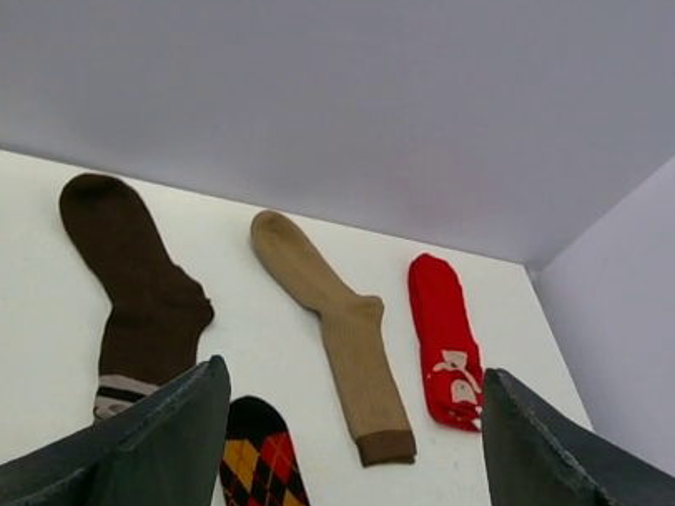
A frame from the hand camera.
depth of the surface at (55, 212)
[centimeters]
64.2 centimeters

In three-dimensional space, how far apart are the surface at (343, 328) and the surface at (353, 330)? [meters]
0.013 meters

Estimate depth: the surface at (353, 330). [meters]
0.728 meters

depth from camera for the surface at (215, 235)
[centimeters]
72.7 centimeters

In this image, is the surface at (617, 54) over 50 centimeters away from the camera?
yes

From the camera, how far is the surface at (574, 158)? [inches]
32.8 inches

